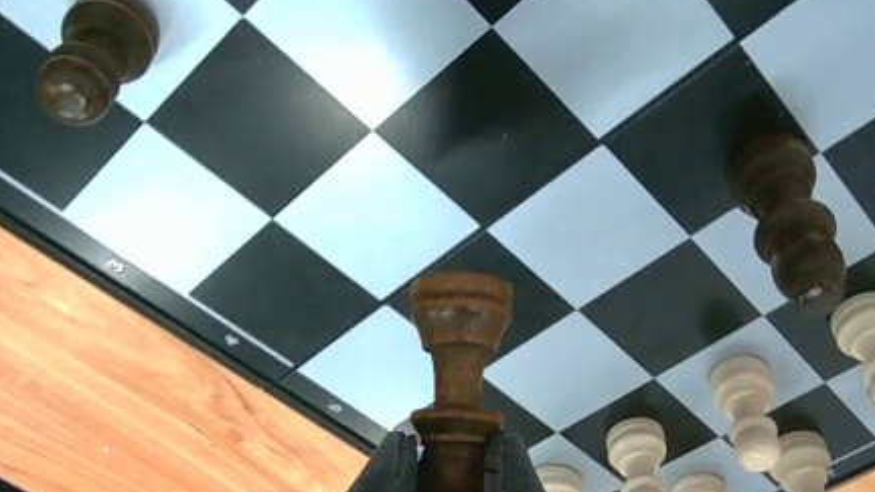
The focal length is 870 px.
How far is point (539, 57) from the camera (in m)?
0.161
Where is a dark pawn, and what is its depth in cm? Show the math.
Position in the image: (770, 173)
Endpoints: (754, 241), (830, 212)
Size in pixels = sqrt((830 - 754)^2 + (241 - 212)^2) = 81 px
Real size ≈ 1.4 cm
Distance from the camera = focal length * real size / size in pixels = 870 * 1.4 / 81 = 15.0 cm
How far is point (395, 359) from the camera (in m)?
0.216
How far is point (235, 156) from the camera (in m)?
0.176
